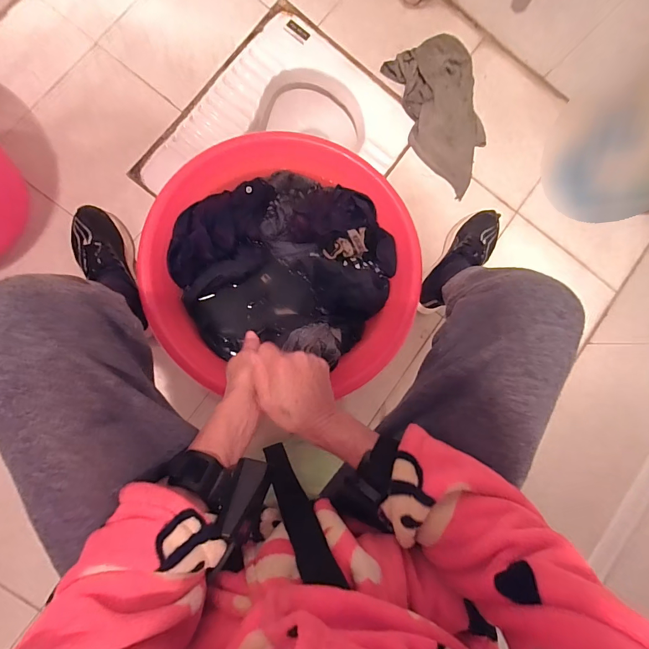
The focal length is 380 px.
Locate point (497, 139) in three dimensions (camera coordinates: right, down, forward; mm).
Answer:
(411, -440, 897)

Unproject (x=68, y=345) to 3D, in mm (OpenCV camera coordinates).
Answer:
(-196, 16, 289)

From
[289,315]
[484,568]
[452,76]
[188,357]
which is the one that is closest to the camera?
[484,568]

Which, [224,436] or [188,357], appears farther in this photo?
[188,357]

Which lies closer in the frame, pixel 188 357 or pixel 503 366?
pixel 503 366

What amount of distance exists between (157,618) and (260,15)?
106.7cm

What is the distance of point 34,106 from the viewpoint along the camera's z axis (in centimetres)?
75.8

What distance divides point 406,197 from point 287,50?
16.60 inches

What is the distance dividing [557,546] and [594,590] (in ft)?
0.113

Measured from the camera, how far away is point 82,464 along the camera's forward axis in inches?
11.92

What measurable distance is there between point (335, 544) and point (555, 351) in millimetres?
268

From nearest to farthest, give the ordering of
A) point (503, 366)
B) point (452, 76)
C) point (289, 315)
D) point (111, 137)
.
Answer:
point (503, 366) < point (289, 315) < point (111, 137) < point (452, 76)

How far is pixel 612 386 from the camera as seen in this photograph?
2.491 ft

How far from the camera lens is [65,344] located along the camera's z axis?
288 millimetres

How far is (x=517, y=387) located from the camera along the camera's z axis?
14.01 inches

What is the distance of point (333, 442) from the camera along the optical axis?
386 millimetres

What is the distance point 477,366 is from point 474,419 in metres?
0.053

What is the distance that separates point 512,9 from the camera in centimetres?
83.8

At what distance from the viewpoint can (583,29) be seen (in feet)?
2.577

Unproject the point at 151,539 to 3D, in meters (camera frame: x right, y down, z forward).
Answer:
(-0.133, 0.166, 0.291)

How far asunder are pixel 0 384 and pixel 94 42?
841mm

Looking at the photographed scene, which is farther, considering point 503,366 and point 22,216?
point 22,216

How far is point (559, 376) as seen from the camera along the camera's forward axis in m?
0.354
